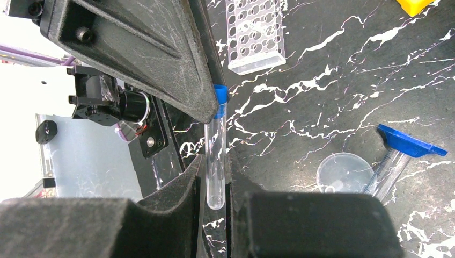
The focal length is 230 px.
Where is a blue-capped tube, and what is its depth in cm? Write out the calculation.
Position in the image: (215, 128)
Endpoints: (205, 146), (225, 147)
Size in the image = sqrt((225 - 205)**2 + (147 - 146)**2) = 20 px
Real size ~ 1.2 cm
Depth = focal length * real size / size in the image = 230 * 1.2 / 20 = 13.8 cm
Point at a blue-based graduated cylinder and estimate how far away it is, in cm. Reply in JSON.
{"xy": [408, 148], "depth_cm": 21.2}
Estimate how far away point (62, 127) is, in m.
0.695
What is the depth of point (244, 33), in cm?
35.5
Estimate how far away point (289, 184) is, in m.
0.311
